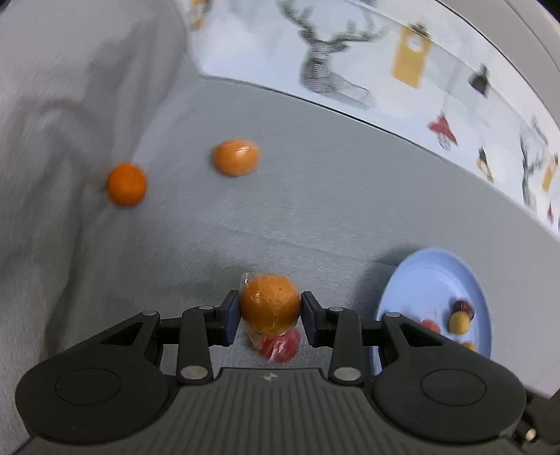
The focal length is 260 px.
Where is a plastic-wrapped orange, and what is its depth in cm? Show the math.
Position in the image: (269, 302)
Edges: (270, 274), (270, 336)
Apparent size = 336 − 274 = 62 px
Physical size ≈ 3.4 cm
Distance from the camera = focal length × physical size / apparent size = 260 × 3.4 / 62 = 14.3 cm
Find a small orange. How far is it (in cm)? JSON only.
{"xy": [127, 182], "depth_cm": 18.6}
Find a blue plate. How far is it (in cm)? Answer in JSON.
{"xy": [424, 286], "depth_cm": 24.2}
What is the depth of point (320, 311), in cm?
11.0
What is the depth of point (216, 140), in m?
0.253
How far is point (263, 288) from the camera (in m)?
0.135
